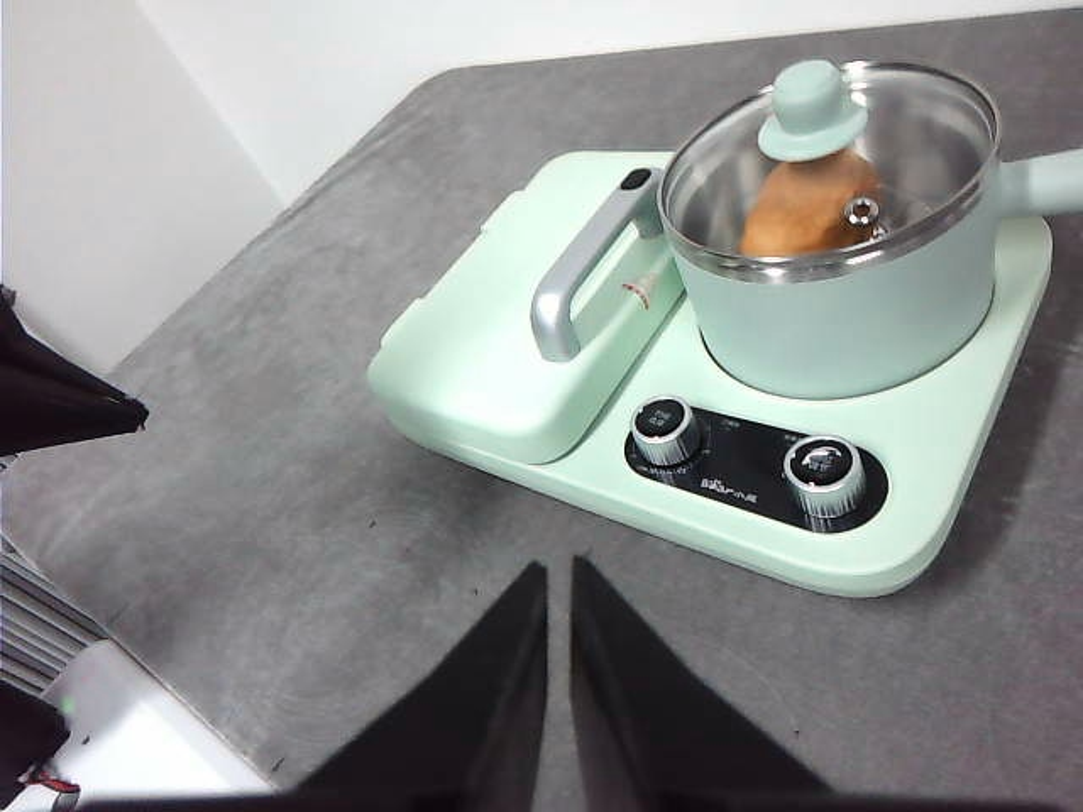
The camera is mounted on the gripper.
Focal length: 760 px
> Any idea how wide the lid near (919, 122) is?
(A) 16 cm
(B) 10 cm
B
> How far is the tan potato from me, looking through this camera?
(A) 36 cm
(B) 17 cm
A
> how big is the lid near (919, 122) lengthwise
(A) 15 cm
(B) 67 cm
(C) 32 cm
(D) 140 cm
A
